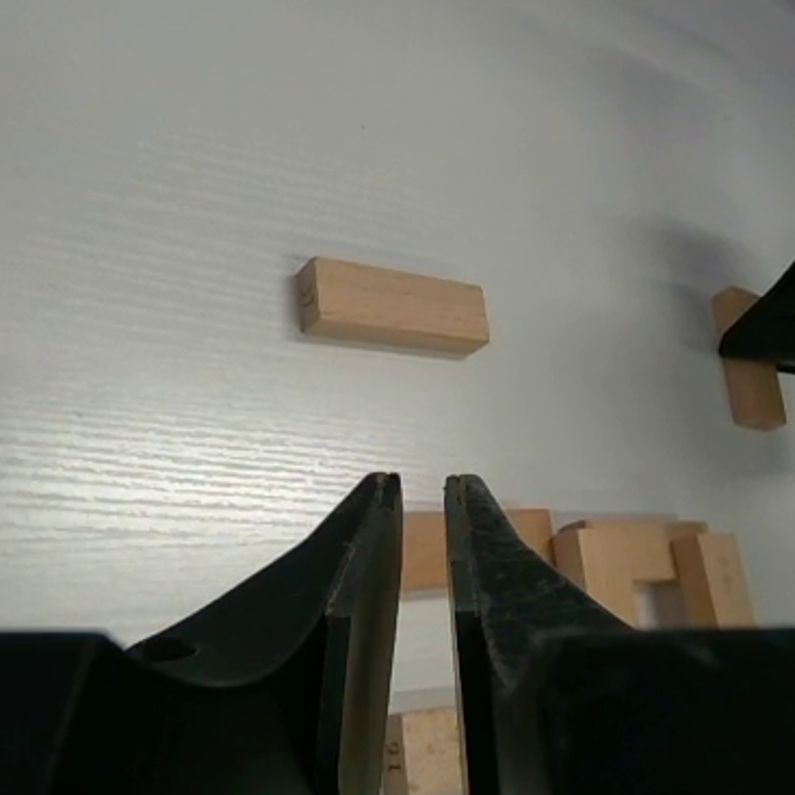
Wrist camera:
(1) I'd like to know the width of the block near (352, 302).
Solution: It's about 2.8 cm across.
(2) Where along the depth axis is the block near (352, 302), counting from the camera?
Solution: About 30.3 cm from the camera.
